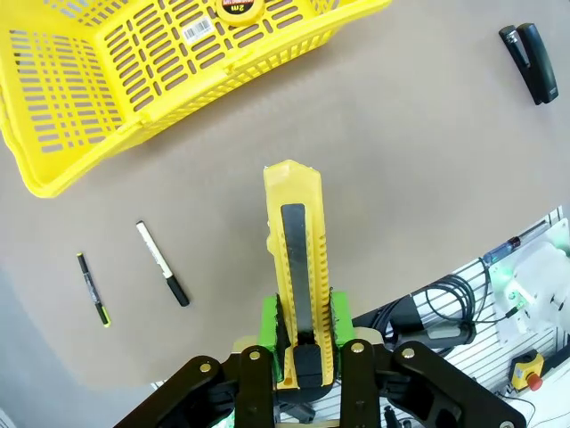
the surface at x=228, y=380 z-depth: 0.098 m
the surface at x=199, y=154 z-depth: 0.398 m
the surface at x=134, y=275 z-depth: 0.447 m
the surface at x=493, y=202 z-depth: 0.388 m
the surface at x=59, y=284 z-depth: 0.466 m
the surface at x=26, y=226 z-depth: 0.445 m
